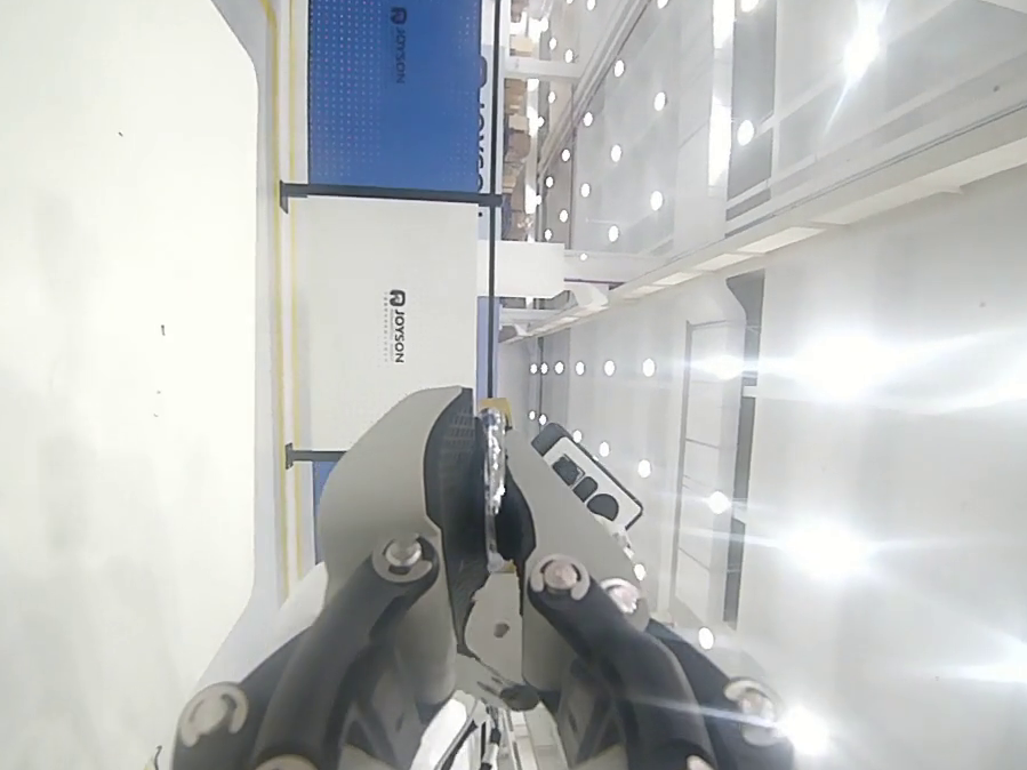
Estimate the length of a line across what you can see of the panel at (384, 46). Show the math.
True size ≈ 92.3 cm
Edges: (308, 45), (482, 49)
Apparent size = √((482 − 308)² + (49 − 45)²) = 174 px
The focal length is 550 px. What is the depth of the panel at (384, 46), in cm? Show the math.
Depth = focal length × true size / apparent size = 550 × 92.3 / 174 = 291.8 cm
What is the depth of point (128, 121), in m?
0.330
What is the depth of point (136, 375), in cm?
36.3
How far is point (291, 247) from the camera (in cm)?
296.1
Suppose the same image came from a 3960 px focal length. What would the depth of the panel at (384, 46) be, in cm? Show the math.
Depth = focal length × true size / apparent size = 3960 × 92.3 / 174 = 2100.6 cm
